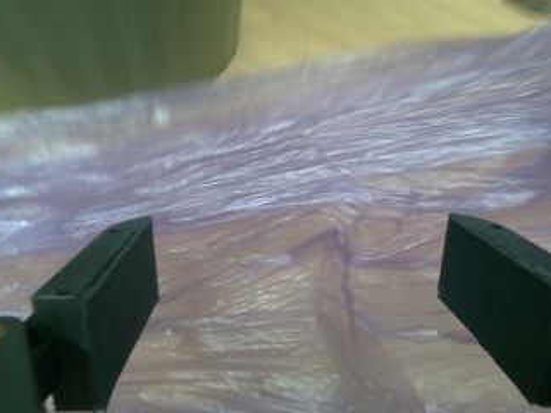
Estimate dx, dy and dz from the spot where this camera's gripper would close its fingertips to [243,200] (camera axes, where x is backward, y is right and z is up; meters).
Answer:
(-0.043, -0.019, 0.009)

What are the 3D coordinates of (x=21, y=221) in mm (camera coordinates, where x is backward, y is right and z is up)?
(-142, -99, -6)

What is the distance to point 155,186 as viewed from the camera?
0.156 meters

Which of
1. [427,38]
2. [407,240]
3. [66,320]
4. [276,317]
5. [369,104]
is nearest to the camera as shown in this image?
[66,320]

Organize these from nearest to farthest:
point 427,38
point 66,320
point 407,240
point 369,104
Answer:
point 66,320, point 407,240, point 369,104, point 427,38

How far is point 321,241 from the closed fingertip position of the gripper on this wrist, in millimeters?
37

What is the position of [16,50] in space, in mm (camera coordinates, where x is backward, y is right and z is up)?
(-135, -97, 58)

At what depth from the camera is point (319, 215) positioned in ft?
0.504

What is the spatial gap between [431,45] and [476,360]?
188mm

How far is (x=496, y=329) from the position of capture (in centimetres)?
7.7

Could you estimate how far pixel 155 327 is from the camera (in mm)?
123

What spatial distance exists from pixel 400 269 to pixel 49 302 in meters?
0.119

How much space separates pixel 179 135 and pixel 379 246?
0.102 meters

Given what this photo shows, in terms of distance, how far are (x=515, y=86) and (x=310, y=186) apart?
145 mm

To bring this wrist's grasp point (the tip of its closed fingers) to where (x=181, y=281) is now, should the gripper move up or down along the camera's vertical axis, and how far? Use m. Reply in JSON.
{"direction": "down", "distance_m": 0.020}

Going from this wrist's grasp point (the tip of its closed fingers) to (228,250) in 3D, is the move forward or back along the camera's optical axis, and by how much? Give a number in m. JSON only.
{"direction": "forward", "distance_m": 0.029}

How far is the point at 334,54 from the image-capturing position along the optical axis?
22.1 centimetres

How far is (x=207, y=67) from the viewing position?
0.619 feet

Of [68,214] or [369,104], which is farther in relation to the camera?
[369,104]

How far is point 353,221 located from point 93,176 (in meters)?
0.111

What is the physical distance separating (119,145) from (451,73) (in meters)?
0.187

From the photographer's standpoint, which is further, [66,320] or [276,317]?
[276,317]

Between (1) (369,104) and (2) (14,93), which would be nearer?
(2) (14,93)

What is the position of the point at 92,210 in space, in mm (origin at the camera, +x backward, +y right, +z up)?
(-147, -73, -2)

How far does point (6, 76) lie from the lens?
146 millimetres

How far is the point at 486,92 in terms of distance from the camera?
21.1 centimetres

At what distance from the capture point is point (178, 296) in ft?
0.426
